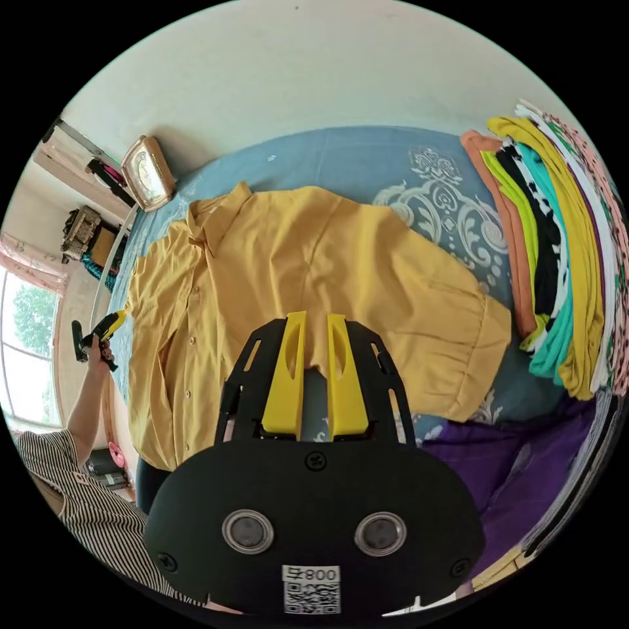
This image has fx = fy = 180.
Comparing pixel (464,341) and pixel (311,208), the smaller distance from the camera belongs to pixel (464,341).
Out of pixel (158,242) and pixel (281,240), the one further from the camera is pixel (158,242).
From the viewpoint, pixel (270,281) is farther than pixel (341,418) by approximately twenty-one centimetres.
The distance between the camera and pixel (183,346) comes out to thirty-one centimetres.
